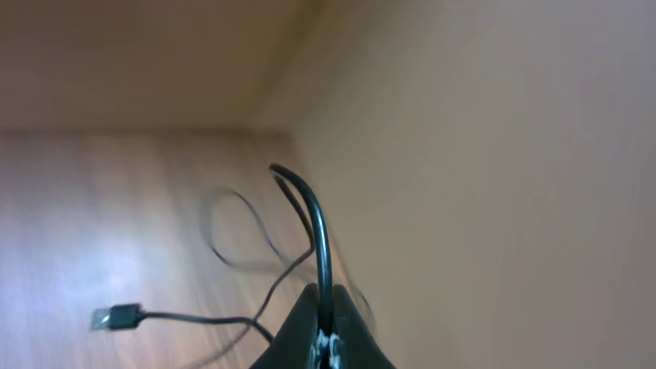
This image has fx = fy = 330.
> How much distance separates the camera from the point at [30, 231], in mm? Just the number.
436
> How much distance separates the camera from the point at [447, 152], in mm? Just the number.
448
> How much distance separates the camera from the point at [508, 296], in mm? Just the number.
409
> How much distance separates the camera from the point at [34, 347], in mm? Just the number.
387
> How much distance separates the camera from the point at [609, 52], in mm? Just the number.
299
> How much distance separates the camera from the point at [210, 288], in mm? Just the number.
518
